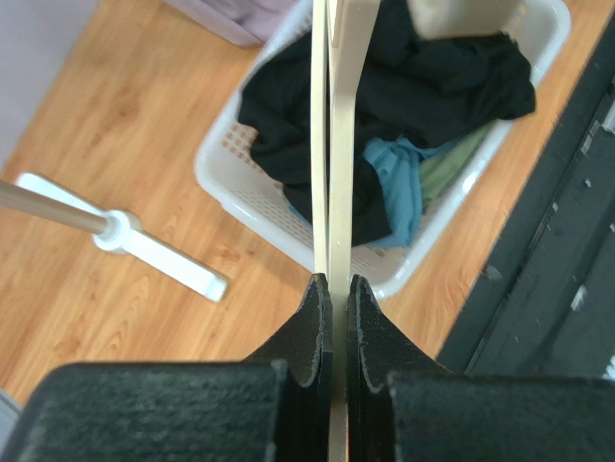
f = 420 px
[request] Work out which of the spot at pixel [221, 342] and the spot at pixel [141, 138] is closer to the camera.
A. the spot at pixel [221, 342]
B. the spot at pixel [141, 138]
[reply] A.
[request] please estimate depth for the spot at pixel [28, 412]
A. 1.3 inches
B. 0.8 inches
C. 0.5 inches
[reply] A.
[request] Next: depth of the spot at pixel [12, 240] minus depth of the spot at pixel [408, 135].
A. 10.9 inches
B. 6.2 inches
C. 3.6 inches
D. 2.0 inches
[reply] A.
